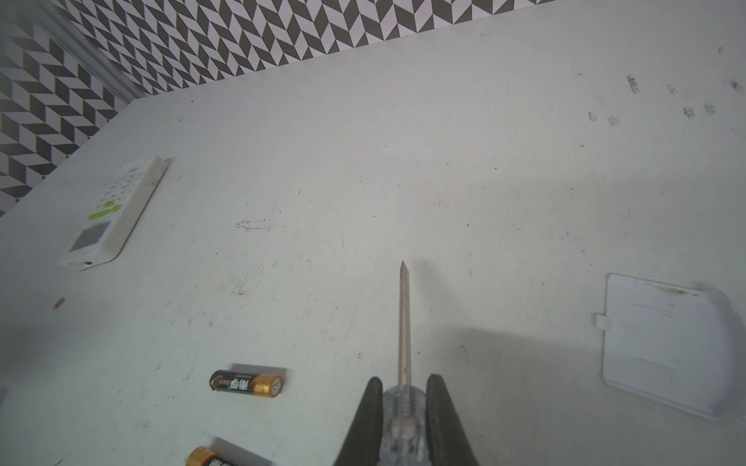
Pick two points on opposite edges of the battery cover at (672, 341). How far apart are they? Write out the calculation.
True size ≈ 4.9 cm
Edge pixels: (662, 403), (682, 286)
Apparent size = √((682 − 662)² + (403 − 286)²) = 119 px
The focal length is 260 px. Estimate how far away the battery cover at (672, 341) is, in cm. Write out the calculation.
Depth = focal length × true size ÷ apparent size = 260 × 4.9 ÷ 119 = 10.7 cm
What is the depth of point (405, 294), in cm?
13.5
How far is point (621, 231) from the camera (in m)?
0.13
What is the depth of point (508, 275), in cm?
13.9
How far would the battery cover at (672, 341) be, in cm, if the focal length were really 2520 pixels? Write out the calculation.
Depth = focal length × true size ÷ apparent size = 2520 × 4.9 ÷ 119 = 103.8 cm
